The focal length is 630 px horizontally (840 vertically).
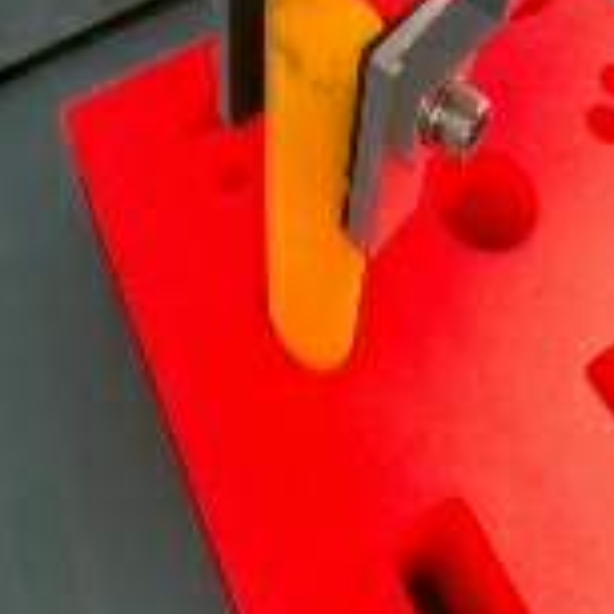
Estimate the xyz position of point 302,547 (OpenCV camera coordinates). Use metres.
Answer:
(-0.001, 0.047, 0.164)

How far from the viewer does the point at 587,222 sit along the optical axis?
8.31 inches

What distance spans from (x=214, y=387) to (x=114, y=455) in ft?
0.217

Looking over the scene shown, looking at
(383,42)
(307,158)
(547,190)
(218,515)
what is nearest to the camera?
(383,42)

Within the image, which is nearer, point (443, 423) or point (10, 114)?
point (443, 423)

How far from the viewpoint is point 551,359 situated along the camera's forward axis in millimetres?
189

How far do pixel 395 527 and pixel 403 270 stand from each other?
0.063 metres

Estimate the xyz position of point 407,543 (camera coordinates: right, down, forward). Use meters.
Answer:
(0.027, 0.048, 0.172)

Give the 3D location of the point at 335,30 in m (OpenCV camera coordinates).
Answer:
(0.006, -0.042, 0.126)

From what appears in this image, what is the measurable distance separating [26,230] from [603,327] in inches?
9.15

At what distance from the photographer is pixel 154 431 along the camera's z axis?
232 millimetres

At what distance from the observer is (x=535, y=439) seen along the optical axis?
0.178 m

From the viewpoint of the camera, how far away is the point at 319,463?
17.4 cm

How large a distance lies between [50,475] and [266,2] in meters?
0.159

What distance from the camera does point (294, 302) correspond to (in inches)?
6.68

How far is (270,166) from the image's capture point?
0.148 metres

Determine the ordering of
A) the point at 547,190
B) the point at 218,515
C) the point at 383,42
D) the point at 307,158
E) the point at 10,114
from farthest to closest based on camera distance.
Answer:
the point at 10,114 → the point at 547,190 → the point at 218,515 → the point at 307,158 → the point at 383,42

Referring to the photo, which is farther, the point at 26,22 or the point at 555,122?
the point at 26,22

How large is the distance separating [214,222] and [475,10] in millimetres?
121

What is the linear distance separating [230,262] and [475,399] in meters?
0.082

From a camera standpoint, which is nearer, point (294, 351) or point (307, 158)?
point (307, 158)

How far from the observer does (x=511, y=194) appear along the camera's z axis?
22.8 centimetres

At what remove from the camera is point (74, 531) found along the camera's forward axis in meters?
0.216
